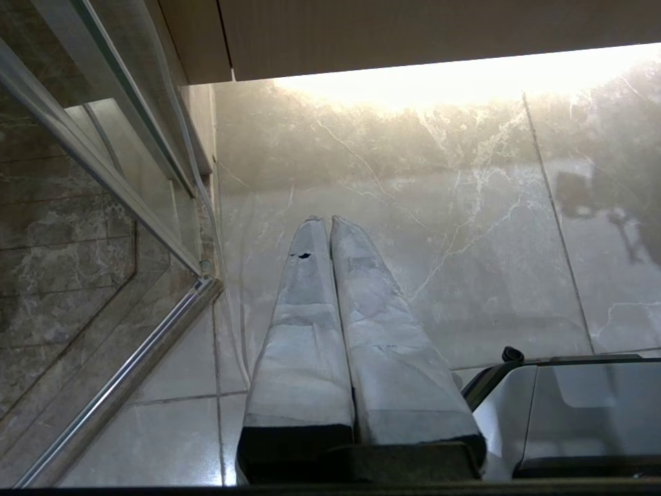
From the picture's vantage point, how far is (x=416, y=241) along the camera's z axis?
1.411 feet

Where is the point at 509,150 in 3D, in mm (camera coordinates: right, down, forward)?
(174, -95, 459)

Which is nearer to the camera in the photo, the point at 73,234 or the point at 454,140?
the point at 73,234

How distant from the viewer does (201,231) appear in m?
0.40

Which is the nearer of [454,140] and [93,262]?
[93,262]

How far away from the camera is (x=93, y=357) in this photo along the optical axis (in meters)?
0.35

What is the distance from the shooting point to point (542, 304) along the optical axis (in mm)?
423

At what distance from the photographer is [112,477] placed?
0.31 metres

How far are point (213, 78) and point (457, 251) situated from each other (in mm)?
262

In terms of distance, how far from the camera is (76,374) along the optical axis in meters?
0.35

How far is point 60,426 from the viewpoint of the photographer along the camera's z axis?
0.34 meters

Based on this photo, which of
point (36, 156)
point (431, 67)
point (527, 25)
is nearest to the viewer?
point (527, 25)

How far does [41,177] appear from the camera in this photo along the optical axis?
39.7 centimetres

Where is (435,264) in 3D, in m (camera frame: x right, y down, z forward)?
(0.095, 0.016, 0.425)

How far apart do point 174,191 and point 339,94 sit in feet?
0.69

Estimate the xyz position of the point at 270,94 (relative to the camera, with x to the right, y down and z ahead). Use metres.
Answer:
(-0.063, -0.158, 0.460)

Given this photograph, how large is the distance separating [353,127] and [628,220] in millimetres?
274

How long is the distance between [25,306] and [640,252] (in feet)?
1.82

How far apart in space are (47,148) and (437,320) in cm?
39.5

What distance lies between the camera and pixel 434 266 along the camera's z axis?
0.42 metres

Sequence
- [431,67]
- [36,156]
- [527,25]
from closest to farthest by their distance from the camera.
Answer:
[527,25] → [36,156] → [431,67]

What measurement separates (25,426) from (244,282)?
0.21 m

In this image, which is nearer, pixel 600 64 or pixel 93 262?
pixel 93 262
